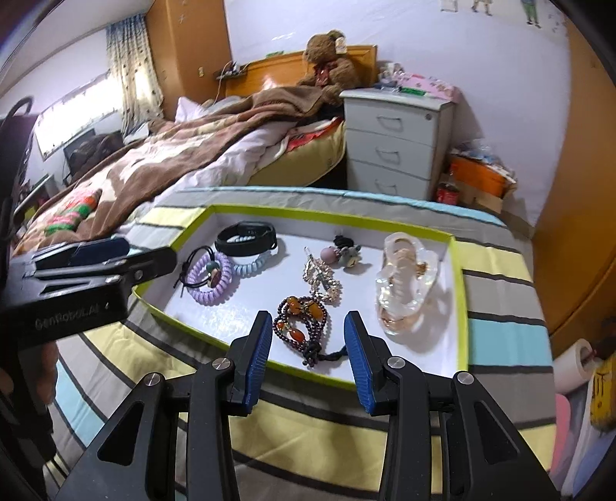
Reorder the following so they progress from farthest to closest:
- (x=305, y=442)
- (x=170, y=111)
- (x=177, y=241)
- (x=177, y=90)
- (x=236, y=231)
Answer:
(x=170, y=111) > (x=177, y=90) > (x=236, y=231) > (x=177, y=241) > (x=305, y=442)

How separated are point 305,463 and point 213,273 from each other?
175mm

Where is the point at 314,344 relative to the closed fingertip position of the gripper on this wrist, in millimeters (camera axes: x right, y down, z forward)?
(4, 22, 27)

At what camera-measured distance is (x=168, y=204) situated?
1.200 ft

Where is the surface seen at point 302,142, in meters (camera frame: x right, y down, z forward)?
(-0.015, -0.447, 0.834)

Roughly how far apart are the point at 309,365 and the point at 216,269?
12.3 cm

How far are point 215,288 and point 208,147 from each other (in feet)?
2.565

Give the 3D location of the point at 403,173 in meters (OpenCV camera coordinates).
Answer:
(0.387, -0.342, 0.844)

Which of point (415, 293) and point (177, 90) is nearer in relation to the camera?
point (415, 293)

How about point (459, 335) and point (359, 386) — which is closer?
point (359, 386)

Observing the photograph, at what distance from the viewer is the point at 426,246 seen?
8.36 inches

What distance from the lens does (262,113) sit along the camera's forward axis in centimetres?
78.6

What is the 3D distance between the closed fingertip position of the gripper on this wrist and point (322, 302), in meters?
0.067

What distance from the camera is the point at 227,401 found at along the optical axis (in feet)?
0.207

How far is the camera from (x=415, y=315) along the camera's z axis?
0.153 m

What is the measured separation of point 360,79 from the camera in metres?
0.943

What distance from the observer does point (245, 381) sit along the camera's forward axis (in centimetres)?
7.0

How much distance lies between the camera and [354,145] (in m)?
0.901

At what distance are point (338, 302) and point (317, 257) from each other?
2.22 inches

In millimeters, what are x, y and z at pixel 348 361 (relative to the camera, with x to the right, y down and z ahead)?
(30, 74, 158)

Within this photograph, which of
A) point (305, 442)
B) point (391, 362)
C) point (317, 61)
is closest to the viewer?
point (391, 362)

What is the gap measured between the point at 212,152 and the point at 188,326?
0.739m

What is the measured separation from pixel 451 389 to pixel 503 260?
0.749ft

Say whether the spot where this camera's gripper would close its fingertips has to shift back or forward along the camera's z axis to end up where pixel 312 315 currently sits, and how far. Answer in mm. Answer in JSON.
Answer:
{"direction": "forward", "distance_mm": 52}

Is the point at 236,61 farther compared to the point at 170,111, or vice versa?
the point at 170,111

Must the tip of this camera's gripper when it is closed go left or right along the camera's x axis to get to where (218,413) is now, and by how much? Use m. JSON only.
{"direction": "left", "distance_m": 0.026}

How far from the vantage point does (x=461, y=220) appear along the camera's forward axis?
25.8cm
